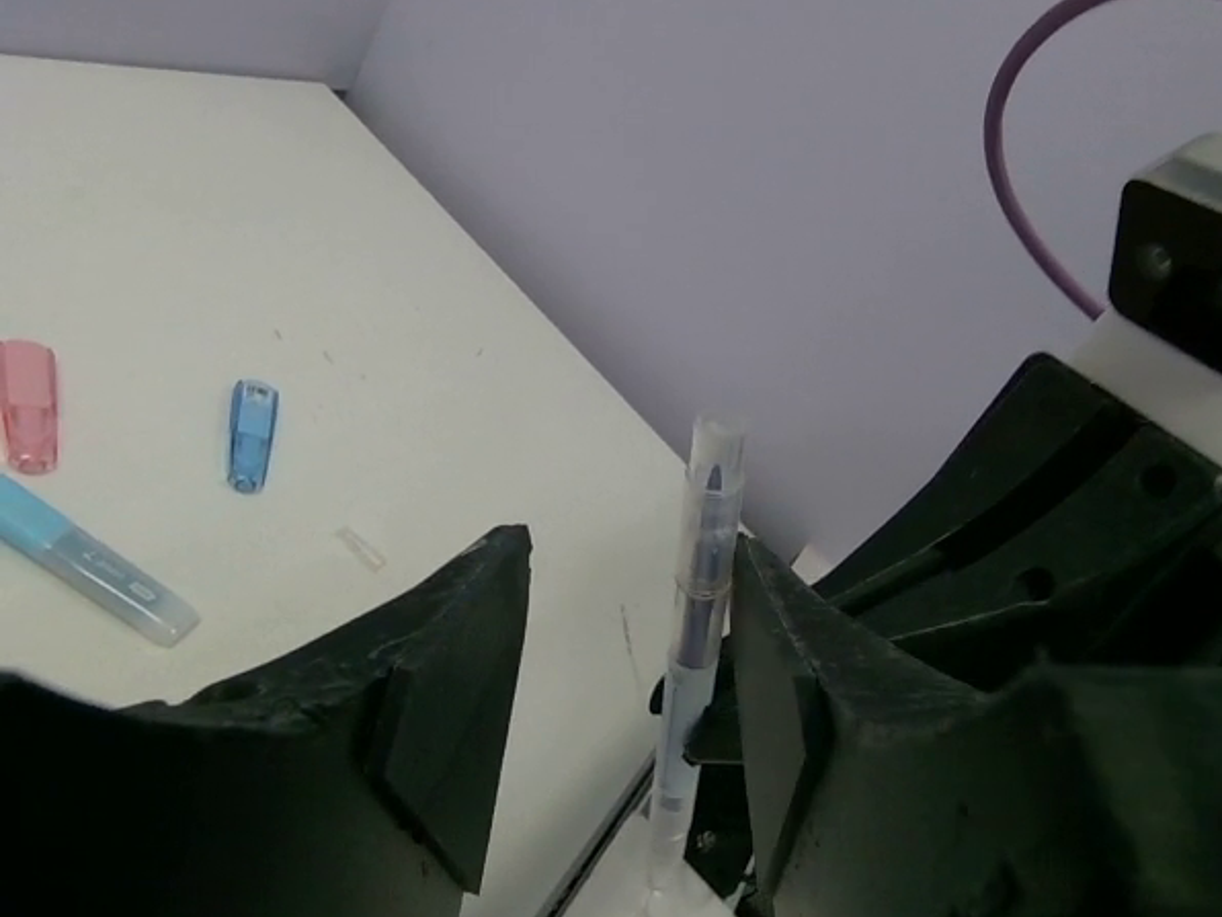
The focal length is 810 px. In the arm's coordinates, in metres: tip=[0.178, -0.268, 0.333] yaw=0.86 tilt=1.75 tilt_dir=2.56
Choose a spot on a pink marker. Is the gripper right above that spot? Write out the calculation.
Pink marker: at (29, 396)
Going straight down, the gripper lands: below the image
Error right in the image ≈ -0.194 m
Error up in the image ≈ 0.246 m
Image right, in the arm's axes = (cos(yaw), sin(yaw)) = (cos(0.86), sin(0.86)) = (0.652, 0.758)
Image up, in the arm's axes = (-sin(yaw), cos(yaw)) = (-0.758, 0.652)
Move = error right × image right + error up × image up = -0.194 × (0.652, 0.758) + 0.246 × (-0.758, 0.652) = (-0.313, 0.013) m
New position = tip + move = (0.178, -0.268) + (-0.313, 0.013) = (-0.135, -0.255) m
Length of the move = √((-0.313)² + 0.013²) = 0.313 m
Lined up (within 0.02 m)? 0.313 ≥ 0.02, so no
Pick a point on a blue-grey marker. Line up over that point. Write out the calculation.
Blue-grey marker: at (253, 417)
Going straight down, the gripper lands: below the image
Error right in the image ≈ -0.096 m
Error up in the image ≈ 0.303 m
Image right, in the arm's axes = (cos(yaw), sin(yaw)) = (cos(0.86), sin(0.86)) = (0.652, 0.758)
Image up, in the arm's axes = (-sin(yaw), cos(yaw)) = (-0.758, 0.652)
Move = error right × image right + error up × image up = -0.096 × (0.652, 0.758) + 0.303 × (-0.758, 0.652) = (-0.292, 0.125) m
New position = tip + move = (0.178, -0.268) + (-0.292, 0.125) = (-0.114, -0.143) m
Length of the move = √((-0.292)² + 0.125²) = 0.318 m
Already lined up (within 0.02 m)? 0.318 ≥ 0.02, so no
